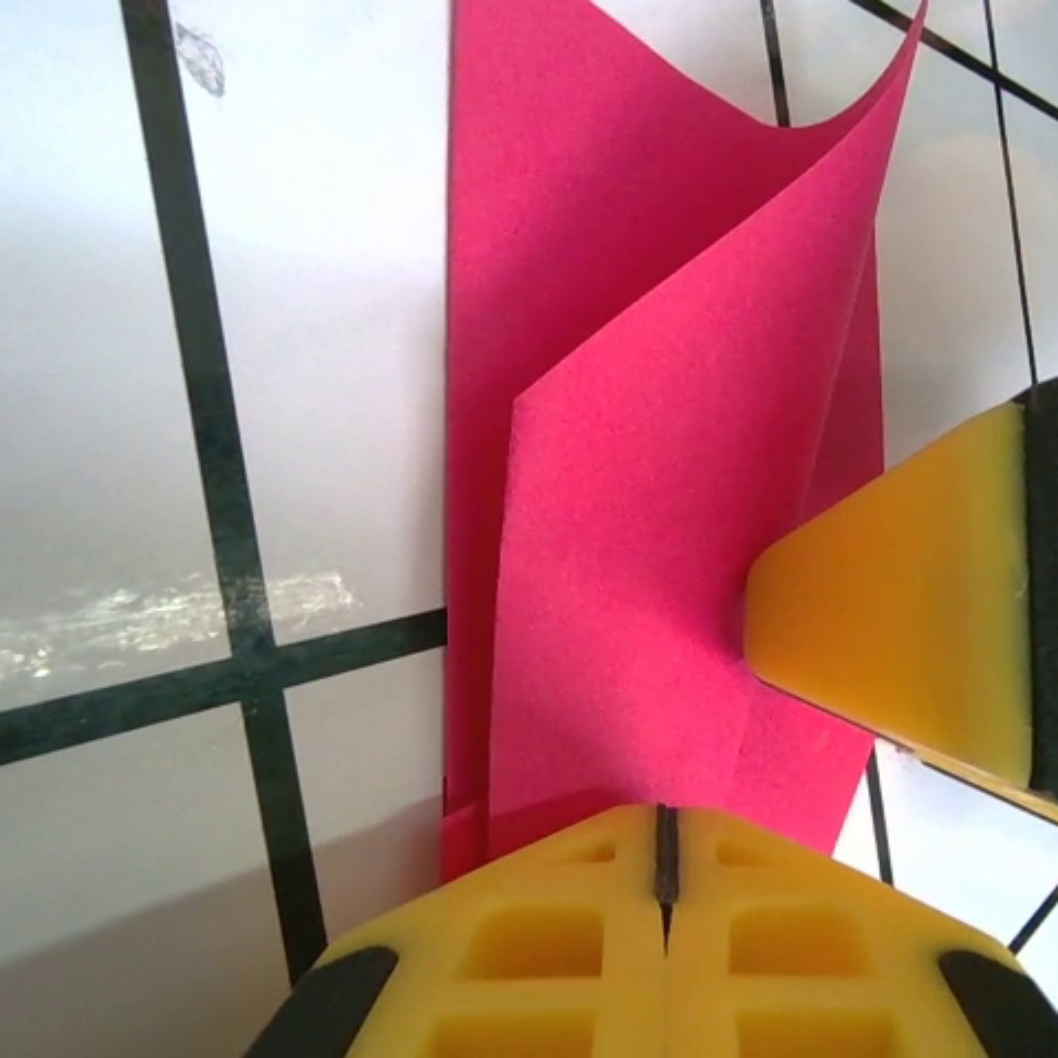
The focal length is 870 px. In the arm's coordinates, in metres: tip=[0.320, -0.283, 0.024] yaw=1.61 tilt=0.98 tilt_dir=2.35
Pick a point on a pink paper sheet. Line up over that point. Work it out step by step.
Pink paper sheet: at (666, 325)
Where the gripper would land: (573, 832)
Offset right in the picture ~ 0.003 m
Offset up in the picture ~ 0.061 m
Picture right, in the arm's axes = (cos(yaw), sin(yaw)) = (cos(1.61), sin(1.61)) = (-0.039, 0.999)
Picture up, in the arm's axes = (-sin(yaw), cos(yaw)) = (-0.999, -0.039)
Move = offset right * picture right + offset up * picture up = 0.003 * (-0.039, 0.999) + 0.061 * (-0.999, -0.039) = (-0.061, 0.001) m
Goal = tip + move = (0.320, -0.283) + (-0.061, 0.001) = (0.259, -0.282) m
Distance to move = sqrt((-0.061)**2 + 0.001**2) = 0.061 m
Lined up before moving (within 0.02 m)? 0.061 >= 0.02, so no
